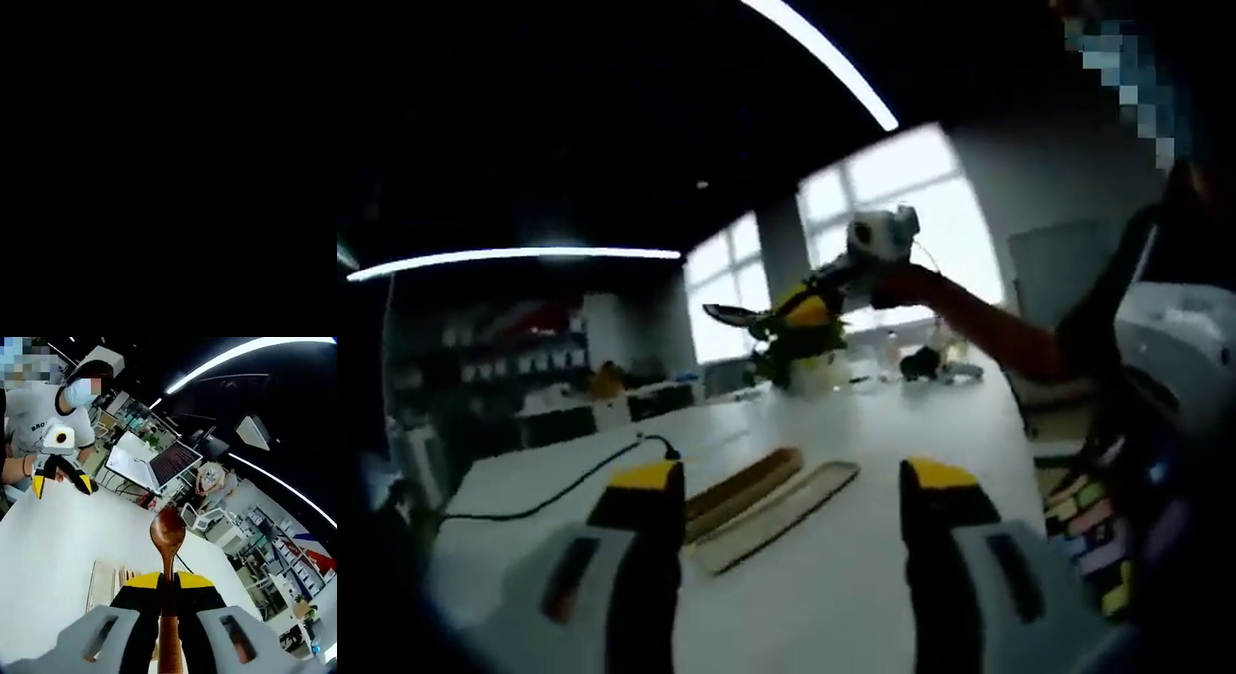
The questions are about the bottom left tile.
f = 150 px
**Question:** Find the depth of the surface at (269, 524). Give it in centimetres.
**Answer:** approximately 306.2 cm

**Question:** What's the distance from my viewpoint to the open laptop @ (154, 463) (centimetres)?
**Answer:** approximately 82.2 cm

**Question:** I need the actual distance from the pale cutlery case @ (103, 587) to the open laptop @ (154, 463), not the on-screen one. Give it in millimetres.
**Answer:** approximately 699 mm

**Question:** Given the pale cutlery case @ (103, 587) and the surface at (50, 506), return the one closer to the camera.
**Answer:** the pale cutlery case @ (103, 587)

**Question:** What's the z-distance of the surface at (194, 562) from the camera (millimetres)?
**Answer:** approximately 643 mm

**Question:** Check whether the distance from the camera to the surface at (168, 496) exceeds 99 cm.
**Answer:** yep

